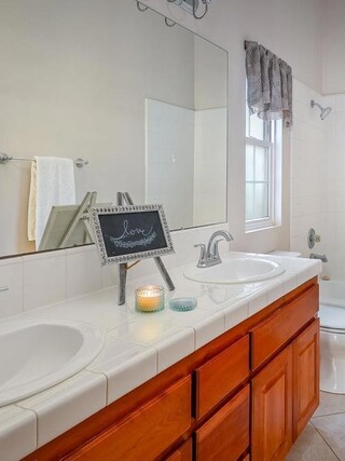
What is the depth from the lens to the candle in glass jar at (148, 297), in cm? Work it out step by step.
Edges: (134, 298), (165, 298)
Physical size across the line of sight ≈ 8.9 cm
Apparent size = 165 − 134 = 31 px
Focal length ≈ 410 px
Distance = focal length × physical size ÷ apparent size = 410 × 8.9 ÷ 31 = 117.7 cm
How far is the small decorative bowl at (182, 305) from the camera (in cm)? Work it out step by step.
Edges: (168, 304), (197, 304)
Physical size across the line of sight ≈ 8.6 cm
Apparent size = 197 − 168 = 29 px
Distance = focal length × physical size ÷ apparent size = 410 × 8.6 ÷ 29 = 121.6 cm
